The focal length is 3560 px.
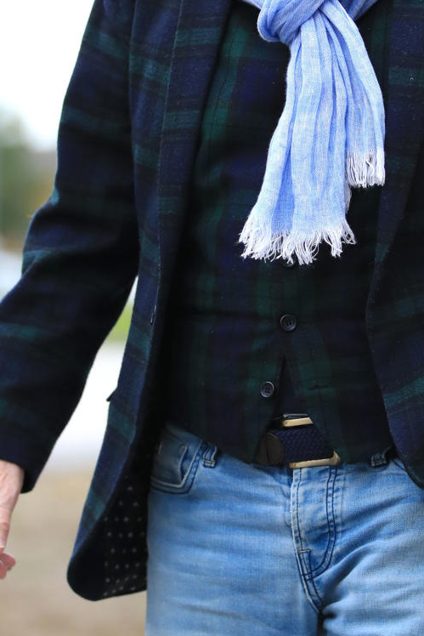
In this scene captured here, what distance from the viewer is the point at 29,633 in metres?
12.7

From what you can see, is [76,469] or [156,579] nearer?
[156,579]

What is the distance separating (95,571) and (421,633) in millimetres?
672

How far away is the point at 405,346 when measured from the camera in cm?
435

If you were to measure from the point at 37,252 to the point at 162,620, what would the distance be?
1.87ft

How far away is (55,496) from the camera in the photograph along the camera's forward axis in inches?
781

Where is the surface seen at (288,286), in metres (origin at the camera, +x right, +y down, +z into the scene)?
(0.10, -0.04, 4.48)

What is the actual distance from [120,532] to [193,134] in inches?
23.8

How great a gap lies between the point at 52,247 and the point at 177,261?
374 millimetres

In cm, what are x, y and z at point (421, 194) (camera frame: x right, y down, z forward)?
(26, -15, 445)

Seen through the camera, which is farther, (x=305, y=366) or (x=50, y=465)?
(x=50, y=465)

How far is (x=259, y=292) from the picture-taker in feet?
14.8

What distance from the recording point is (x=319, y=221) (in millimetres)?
4298

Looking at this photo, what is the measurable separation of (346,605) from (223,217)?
0.53 meters

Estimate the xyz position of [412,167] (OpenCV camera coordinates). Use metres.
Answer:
(0.25, -0.19, 4.39)

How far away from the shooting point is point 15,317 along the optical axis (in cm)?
492

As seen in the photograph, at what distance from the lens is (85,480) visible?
21390 mm

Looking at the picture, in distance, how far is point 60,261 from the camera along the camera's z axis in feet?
16.2

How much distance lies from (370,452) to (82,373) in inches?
28.0

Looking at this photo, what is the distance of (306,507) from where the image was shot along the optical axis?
4418 millimetres
